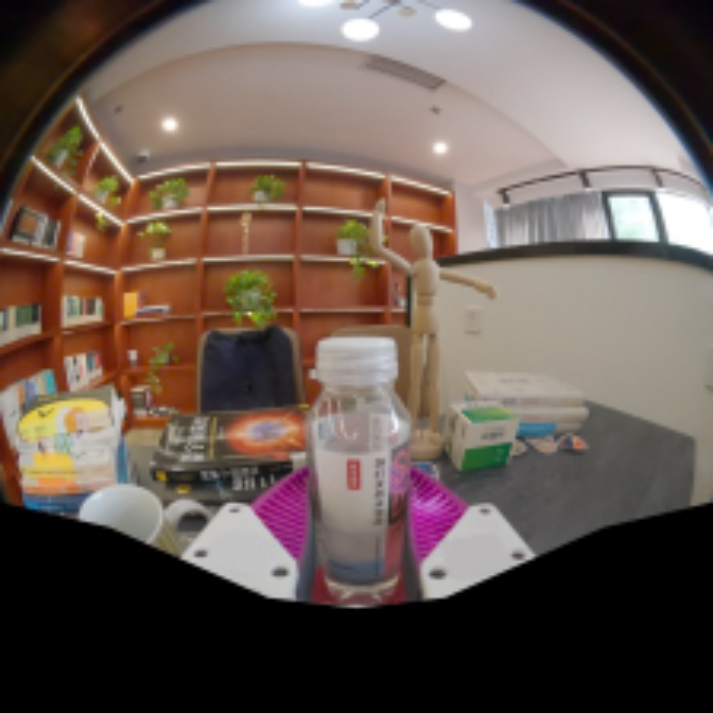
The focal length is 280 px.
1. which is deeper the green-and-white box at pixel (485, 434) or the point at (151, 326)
the point at (151, 326)
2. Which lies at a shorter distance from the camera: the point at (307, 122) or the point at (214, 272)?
the point at (307, 122)
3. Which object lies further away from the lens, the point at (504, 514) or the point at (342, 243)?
the point at (342, 243)
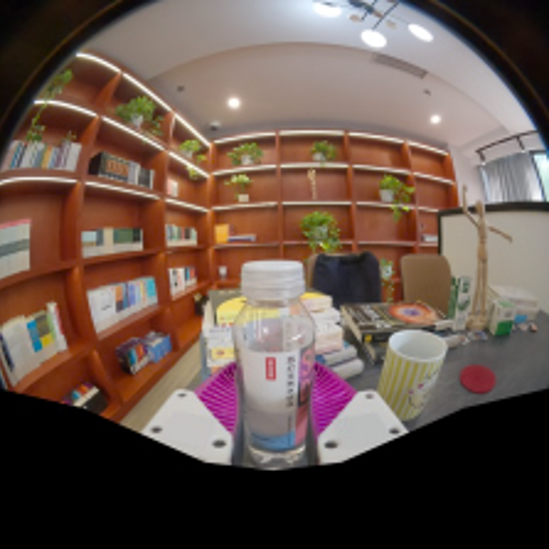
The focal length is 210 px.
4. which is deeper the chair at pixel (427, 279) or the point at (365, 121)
the point at (365, 121)
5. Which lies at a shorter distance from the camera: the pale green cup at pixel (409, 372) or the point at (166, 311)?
the pale green cup at pixel (409, 372)
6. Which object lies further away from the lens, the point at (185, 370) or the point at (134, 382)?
the point at (185, 370)
